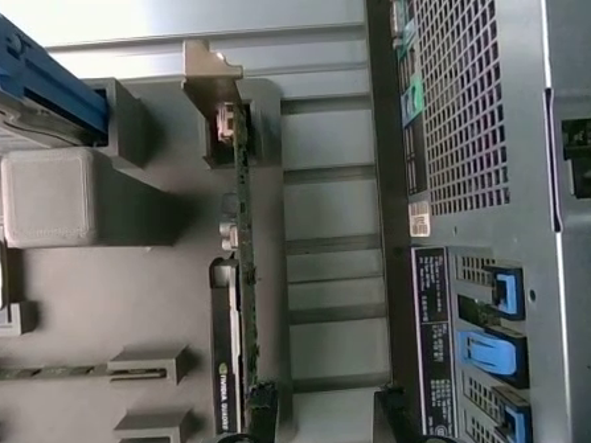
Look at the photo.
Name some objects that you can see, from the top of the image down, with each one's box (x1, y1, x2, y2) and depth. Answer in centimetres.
- gray plastic block: [87, 78, 157, 169], 27.1 cm
- gray plastic block: [1, 148, 181, 249], 15.0 cm
- gray plastic block: [107, 349, 186, 385], 26.9 cm

